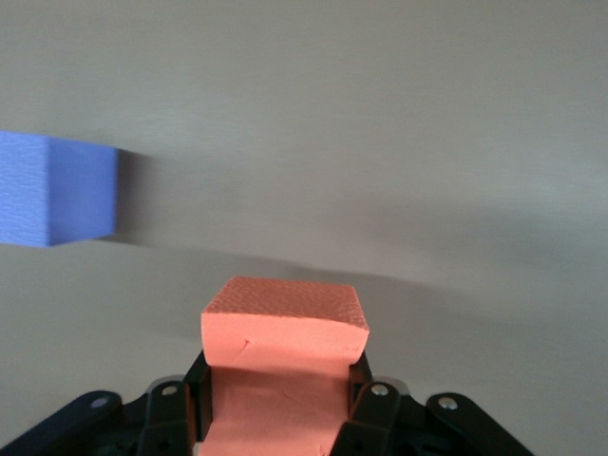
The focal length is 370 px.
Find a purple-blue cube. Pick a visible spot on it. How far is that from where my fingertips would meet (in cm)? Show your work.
Where the fingertips would meet: pixel (283, 371), depth: about 16.4 cm
Purple-blue cube: pixel (58, 182), depth: about 19.9 cm
Ahead = object depth - fingertip depth = 19.9 - 16.4 = 3.5 cm
Right of the fingertips: about -12.5 cm
Down from the fingertips: about -8.9 cm
Total distance = sqrt(ahead^2 + right^2 + down^2) = sqrt(3.5^2 + (-12.5)^2 + (-8.9)^2) = 15.7 cm
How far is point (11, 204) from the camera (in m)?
0.194
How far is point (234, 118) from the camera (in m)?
0.233
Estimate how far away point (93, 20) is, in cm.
23.4
